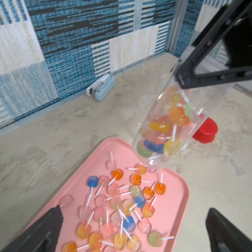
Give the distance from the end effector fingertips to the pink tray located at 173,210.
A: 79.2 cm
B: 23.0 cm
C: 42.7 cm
B

